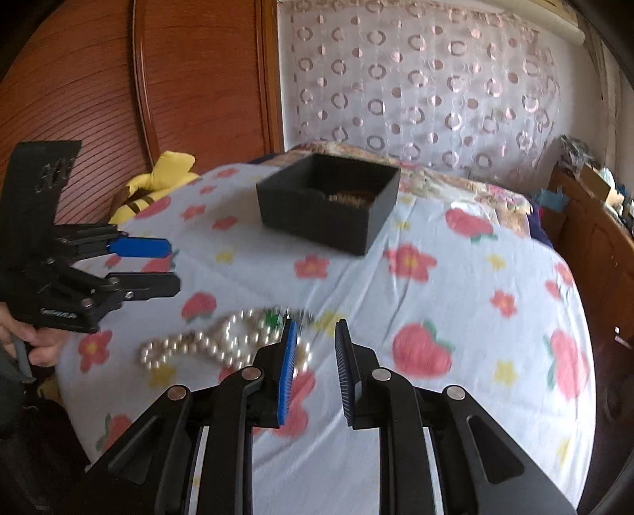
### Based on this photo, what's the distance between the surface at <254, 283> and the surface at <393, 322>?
125 mm

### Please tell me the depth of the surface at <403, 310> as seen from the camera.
189 mm

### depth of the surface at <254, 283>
216 mm

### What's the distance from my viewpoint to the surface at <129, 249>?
168 mm

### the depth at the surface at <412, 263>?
229 mm

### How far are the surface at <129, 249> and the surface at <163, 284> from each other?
71 mm

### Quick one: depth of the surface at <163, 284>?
142 mm

